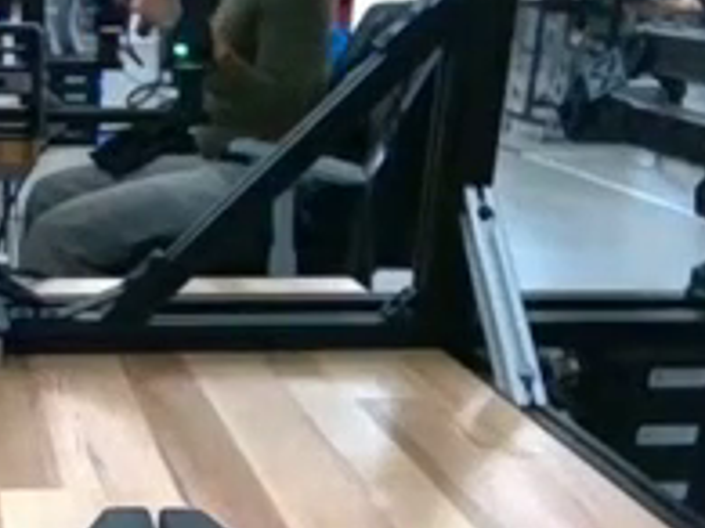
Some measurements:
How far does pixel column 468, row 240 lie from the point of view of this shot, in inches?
33 in
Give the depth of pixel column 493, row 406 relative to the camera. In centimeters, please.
77 cm
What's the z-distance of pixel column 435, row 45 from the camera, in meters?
0.84 m
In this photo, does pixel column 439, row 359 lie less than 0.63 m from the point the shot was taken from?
No
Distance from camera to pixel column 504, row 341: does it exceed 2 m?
No
